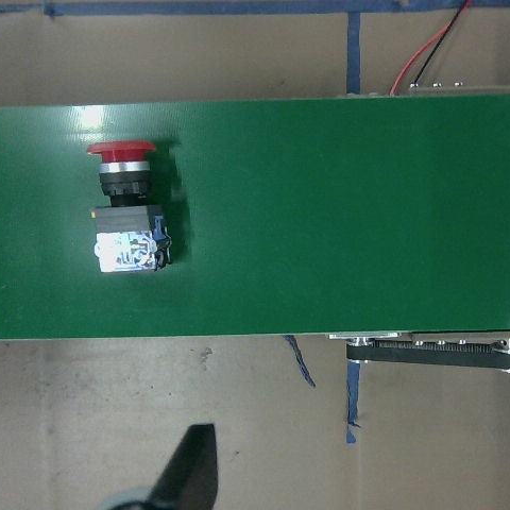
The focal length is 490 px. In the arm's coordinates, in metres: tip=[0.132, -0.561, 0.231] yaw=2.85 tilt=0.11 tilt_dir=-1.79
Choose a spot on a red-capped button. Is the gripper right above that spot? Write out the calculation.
Red-capped button: at (130, 149)
Spot straight below the gripper: (348, 342)
Gap right in the picture ≈ -0.132 m
Gap up in the picture ≈ 0.125 m
Picture right, in the arm's axes = (cos(yaw), sin(yaw)) = (cos(2.85), sin(2.85)) = (-0.958, 0.287)
Picture up, in the arm's axes = (-sin(yaw), cos(yaw)) = (-0.287, -0.958)
Move = gap right × picture right + gap up × picture up = -0.132 × (-0.958, 0.287) + 0.125 × (-0.287, -0.958) = (0.091, -0.158) m
Target = tip + move = (0.132, -0.561) + (0.091, -0.158) = (0.223, -0.719) m
Length of the move = √(0.091² + (-0.158)²) = 0.182 m
Lined up (within 0.02 m)? 0.182 ≥ 0.02, so no
